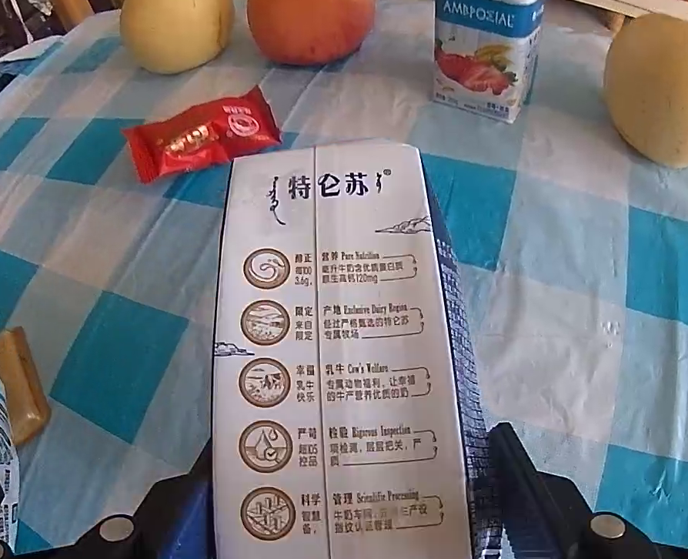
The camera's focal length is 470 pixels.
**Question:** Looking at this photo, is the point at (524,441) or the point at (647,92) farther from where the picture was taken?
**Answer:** The farther one is the point at (647,92).

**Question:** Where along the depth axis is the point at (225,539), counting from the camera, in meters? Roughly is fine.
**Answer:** Looks like 0.08 metres.

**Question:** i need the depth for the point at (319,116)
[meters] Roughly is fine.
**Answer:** About 0.24 metres.

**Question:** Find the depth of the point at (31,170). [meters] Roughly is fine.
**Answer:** Depth: 0.27 metres.

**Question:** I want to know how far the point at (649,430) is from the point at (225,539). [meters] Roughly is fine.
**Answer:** I get 0.14 metres.

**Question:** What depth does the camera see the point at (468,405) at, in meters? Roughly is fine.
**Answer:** 0.10 metres.

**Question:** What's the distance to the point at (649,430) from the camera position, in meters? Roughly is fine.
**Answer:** About 0.14 metres from the camera.

